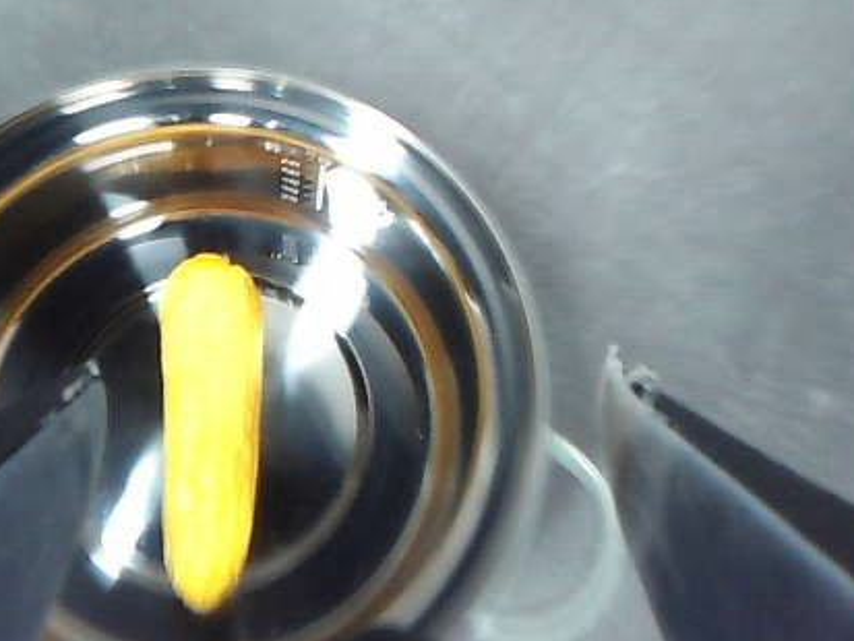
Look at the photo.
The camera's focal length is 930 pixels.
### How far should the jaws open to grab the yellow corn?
I'd say 1.5 inches.

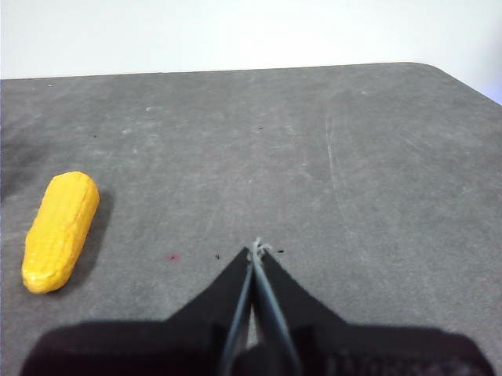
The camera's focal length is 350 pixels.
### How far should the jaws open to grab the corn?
I'd say 1.6 inches.

